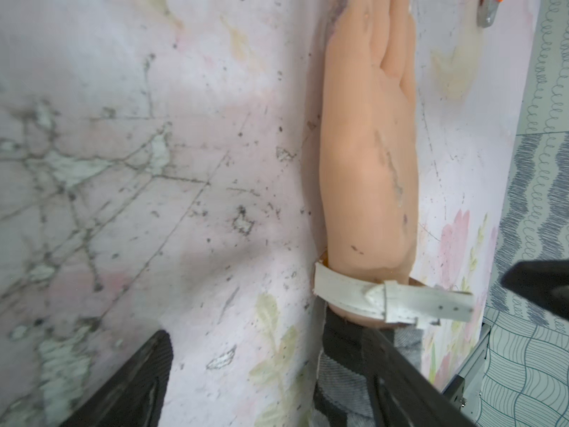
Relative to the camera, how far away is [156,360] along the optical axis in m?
0.08

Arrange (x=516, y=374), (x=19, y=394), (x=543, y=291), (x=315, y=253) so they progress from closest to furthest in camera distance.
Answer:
(x=19, y=394), (x=543, y=291), (x=315, y=253), (x=516, y=374)

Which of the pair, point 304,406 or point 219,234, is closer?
point 219,234

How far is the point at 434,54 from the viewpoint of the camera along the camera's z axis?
0.21 m

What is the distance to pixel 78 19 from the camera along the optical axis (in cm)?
6.2

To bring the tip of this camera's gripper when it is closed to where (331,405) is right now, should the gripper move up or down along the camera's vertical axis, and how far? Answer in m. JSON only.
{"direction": "down", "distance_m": 0.041}

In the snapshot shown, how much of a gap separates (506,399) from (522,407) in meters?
0.02

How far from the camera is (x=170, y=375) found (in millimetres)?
97

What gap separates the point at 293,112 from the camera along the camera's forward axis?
11.8 cm

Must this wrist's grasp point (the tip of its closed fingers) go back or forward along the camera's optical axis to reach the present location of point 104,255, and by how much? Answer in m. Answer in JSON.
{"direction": "back", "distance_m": 0.021}

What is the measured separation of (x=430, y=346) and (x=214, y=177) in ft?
1.13

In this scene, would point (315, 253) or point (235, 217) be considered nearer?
point (235, 217)

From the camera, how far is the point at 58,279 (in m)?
0.07

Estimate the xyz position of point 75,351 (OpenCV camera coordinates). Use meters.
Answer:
(-0.068, 0.042, 0.074)

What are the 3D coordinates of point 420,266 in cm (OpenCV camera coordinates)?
(13.6, 5.0, 25.4)

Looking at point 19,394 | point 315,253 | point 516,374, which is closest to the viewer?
point 19,394

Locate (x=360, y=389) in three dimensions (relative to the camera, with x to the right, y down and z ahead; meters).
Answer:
(0.035, 0.076, 0.116)

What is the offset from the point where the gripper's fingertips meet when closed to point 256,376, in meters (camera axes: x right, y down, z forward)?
(-0.008, 0.033, 0.033)

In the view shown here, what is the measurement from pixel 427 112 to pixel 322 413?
224 millimetres

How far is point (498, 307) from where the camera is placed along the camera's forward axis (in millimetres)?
554

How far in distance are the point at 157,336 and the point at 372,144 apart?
10.9cm

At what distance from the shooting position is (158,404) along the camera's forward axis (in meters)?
0.08

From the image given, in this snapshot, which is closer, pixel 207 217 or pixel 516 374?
pixel 207 217

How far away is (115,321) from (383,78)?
0.484 feet

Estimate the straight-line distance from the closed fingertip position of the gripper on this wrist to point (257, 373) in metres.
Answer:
0.05

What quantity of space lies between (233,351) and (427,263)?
9.07 inches

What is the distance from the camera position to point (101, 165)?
71 mm
